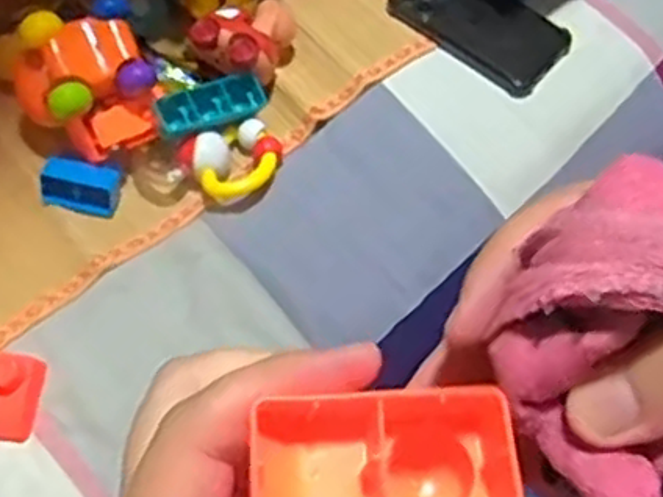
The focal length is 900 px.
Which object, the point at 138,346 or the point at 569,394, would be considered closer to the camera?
the point at 569,394

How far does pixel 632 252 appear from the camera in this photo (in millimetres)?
206

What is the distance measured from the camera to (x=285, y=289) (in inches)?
27.32

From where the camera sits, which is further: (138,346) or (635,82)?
(635,82)

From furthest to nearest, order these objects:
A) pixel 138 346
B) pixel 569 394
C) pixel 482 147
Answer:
pixel 482 147
pixel 138 346
pixel 569 394

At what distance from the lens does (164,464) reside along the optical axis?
0.20 metres

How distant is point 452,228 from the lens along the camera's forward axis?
27.87 inches

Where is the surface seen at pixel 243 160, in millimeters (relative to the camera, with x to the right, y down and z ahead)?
(-73, -71, 741)

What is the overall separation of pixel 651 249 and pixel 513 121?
0.55 m

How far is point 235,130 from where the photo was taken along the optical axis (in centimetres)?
73.5

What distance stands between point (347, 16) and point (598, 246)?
603mm

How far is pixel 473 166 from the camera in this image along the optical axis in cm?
73.0

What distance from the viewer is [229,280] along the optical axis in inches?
27.12

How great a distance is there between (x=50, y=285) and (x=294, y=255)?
19.1 centimetres

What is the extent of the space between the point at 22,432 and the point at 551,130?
47.4 centimetres

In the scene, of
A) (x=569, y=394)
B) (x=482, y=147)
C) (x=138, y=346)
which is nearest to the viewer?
(x=569, y=394)

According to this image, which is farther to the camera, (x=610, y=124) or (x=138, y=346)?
(x=610, y=124)

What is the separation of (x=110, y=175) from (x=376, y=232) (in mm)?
215

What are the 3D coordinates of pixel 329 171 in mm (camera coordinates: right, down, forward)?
(-2, -61, 728)

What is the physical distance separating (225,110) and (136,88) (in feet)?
0.24

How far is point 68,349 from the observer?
657 millimetres

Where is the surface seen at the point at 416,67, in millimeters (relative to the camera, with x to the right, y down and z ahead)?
(69, -147, 756)

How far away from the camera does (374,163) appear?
0.73 meters
